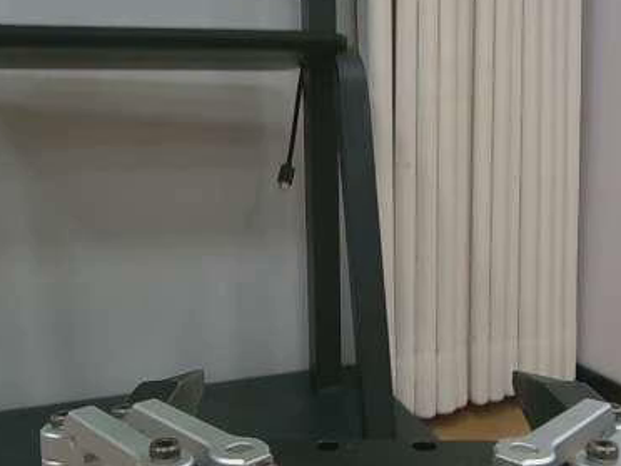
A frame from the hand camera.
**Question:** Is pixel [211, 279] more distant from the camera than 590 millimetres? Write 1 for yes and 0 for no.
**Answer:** 1

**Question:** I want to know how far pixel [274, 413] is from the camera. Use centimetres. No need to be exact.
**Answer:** 91 centimetres, roughly.

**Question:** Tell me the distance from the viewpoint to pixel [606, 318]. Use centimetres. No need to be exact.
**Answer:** Approximately 106 centimetres.

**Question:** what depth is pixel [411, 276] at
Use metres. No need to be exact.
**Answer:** Its depth is about 0.99 metres.

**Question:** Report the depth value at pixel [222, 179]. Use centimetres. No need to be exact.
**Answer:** 102 centimetres from the camera.

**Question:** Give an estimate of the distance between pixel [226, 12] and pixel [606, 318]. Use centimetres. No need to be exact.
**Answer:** Around 78 centimetres.

